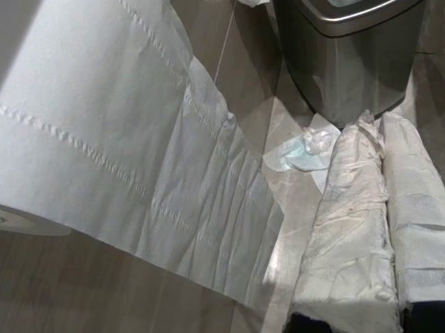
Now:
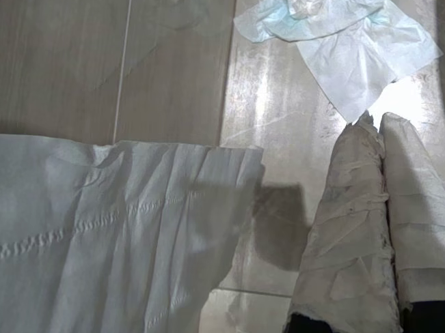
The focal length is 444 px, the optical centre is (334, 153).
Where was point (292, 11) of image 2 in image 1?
[308, 149]
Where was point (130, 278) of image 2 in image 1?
[220, 201]
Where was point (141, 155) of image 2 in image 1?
[234, 138]
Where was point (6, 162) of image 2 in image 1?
[205, 92]
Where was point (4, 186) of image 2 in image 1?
[203, 99]
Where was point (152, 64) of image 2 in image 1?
hidden
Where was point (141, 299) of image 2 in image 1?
[221, 223]
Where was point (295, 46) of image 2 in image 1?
[310, 174]
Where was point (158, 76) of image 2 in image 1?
hidden
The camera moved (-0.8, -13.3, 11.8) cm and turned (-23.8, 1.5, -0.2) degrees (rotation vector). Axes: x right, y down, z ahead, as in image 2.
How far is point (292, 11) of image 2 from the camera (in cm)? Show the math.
Match in image 1: (308, 149)
Lens distortion: small
Without the rotation = (308, 149) rotated by (23.8, -1.5, 0.2) degrees = (293, -48)
Shift in y = -48 − 11 = -59 px
Pixels from centre = -48 − 153 = -201 px
Depth = (focal length × move down − pixels from centre × move ahead) / shift = (444 × (-13.3) − (-201) × 11.8) / (-59) = (-5905.2 − (-2371.8)) / (-59) = -3533.4 / (-59) = 59.9 cm
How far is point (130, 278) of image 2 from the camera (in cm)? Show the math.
Match in image 1: (220, 201)
Lens distortion: small
Without the rotation = (220, 201) rotated by (23.8, -1.5, 0.2) degrees = (202, 11)
Shift in y = 11 − 278 = -267 px
Pixels from centre = 11 − 153 = -142 px
Depth = (focal length × move down − pixels from centre × move ahead) / shift = (444 × (-13.3) − (-142) × 11.8) / (-267) = (-5905.2 − (-1675.6)) / (-267) = -4229.6 / (-267) = 15.8 cm
